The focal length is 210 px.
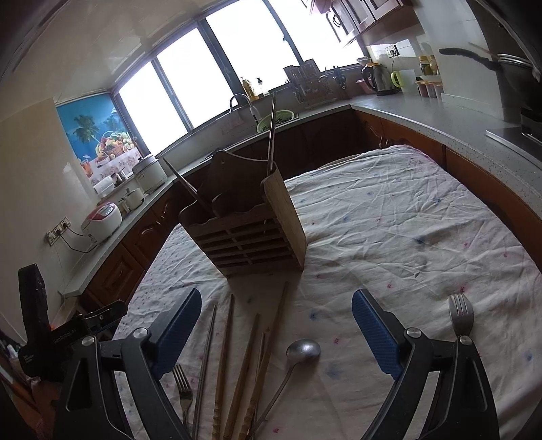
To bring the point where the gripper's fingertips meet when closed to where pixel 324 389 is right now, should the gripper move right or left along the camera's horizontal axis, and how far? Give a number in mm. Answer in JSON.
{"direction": "right", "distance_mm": 45}

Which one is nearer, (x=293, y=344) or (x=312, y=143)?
(x=293, y=344)

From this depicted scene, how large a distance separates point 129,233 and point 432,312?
1.355 metres

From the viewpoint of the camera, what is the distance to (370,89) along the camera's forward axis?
1179 millimetres

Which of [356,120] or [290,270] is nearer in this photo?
[290,270]

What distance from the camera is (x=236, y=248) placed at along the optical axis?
0.295 m

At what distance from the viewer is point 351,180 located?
1.406 ft

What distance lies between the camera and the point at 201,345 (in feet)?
0.820

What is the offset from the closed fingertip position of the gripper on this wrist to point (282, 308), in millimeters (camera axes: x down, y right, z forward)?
(61, 8, 125)

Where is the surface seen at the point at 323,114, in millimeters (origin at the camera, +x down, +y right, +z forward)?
(-734, 298, 1123)

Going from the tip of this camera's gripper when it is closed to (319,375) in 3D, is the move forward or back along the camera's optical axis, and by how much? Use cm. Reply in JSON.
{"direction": "forward", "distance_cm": 3.8}

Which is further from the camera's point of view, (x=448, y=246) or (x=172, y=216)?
(x=172, y=216)

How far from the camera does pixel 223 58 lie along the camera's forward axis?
57.24 inches

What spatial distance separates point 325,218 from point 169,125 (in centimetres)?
231.5

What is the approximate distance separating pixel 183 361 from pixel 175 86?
7.958 ft

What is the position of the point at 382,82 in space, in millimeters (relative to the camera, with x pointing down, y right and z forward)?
(-981, 697, 961)

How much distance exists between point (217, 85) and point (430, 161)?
2.061 m

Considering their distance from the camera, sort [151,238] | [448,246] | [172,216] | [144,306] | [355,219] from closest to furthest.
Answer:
[448,246]
[355,219]
[144,306]
[151,238]
[172,216]

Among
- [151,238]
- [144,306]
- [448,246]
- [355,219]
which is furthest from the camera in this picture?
[151,238]

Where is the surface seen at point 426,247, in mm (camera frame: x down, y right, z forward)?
(20, 196, 218)

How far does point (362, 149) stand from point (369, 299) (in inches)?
53.33

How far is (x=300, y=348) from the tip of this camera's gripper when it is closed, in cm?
11.3

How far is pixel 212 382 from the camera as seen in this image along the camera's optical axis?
19.8 cm

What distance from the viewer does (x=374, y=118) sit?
0.781m

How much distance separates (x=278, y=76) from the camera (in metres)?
1.559

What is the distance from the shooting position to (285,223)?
10.23 inches

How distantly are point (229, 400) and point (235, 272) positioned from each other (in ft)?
0.664
